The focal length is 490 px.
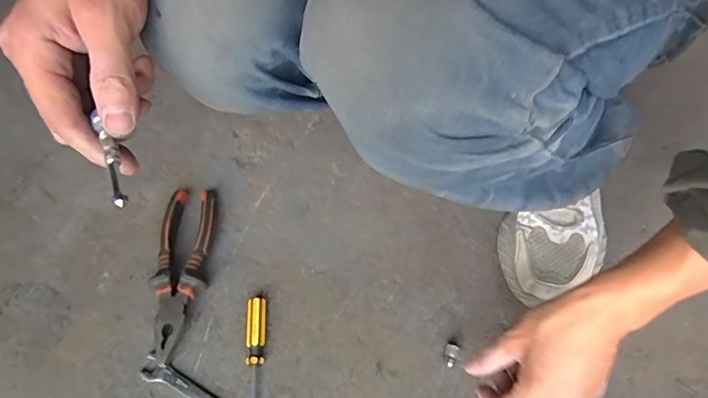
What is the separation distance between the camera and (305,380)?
48.8 cm

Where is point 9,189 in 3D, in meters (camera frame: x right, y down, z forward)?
(-0.415, -0.011, 0.585)

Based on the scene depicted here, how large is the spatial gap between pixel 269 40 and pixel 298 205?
331mm

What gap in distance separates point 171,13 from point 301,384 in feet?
1.200

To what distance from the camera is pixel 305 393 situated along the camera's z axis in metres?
0.482

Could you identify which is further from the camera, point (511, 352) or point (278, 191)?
point (278, 191)

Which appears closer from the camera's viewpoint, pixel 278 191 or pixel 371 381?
pixel 371 381

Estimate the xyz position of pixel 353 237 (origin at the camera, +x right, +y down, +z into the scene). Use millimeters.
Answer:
(0, 45, 564)

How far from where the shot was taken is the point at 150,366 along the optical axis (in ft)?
1.596

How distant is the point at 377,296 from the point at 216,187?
0.758 feet

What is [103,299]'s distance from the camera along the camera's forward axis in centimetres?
51.7

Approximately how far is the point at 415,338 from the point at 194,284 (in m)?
0.237

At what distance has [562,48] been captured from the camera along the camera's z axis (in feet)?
0.702

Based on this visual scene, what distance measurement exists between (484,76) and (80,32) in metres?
0.198

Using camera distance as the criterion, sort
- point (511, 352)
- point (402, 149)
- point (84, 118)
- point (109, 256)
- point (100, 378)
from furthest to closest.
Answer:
point (109, 256) → point (100, 378) → point (511, 352) → point (84, 118) → point (402, 149)

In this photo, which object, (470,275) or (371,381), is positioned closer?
(371,381)

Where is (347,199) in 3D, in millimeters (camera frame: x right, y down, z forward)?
(-8, 0, 592)

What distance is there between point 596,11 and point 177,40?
21.4 centimetres

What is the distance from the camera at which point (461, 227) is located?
0.568m

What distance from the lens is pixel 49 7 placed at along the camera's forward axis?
237mm

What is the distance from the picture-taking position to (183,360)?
19.35 inches

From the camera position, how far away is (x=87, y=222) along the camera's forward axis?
0.561 metres

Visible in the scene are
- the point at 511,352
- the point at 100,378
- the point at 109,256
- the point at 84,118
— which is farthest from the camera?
the point at 109,256
